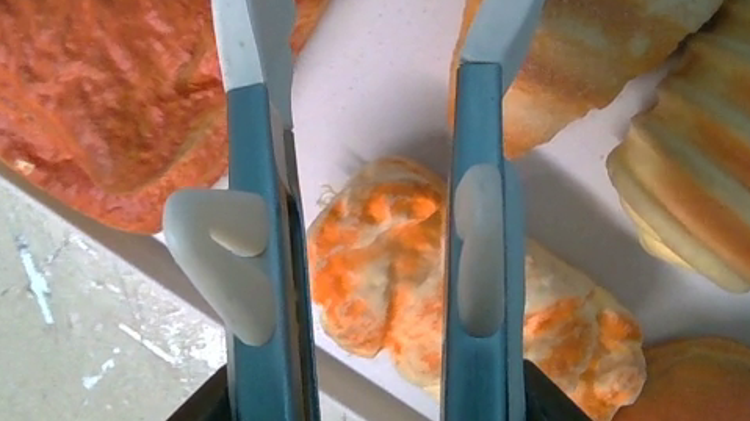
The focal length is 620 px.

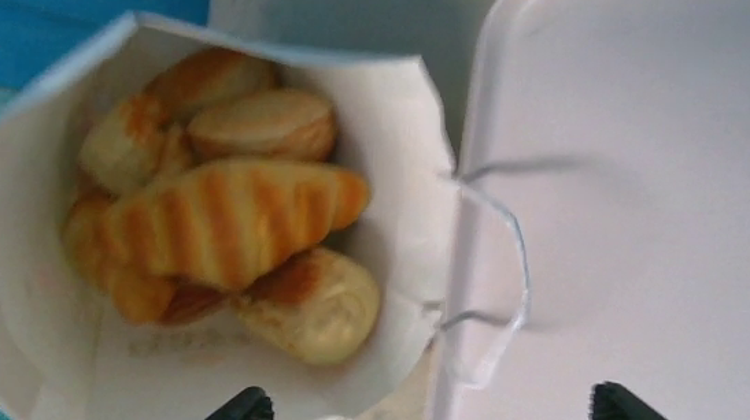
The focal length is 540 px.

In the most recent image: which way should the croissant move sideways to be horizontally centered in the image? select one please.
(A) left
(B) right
B
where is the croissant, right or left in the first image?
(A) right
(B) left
A
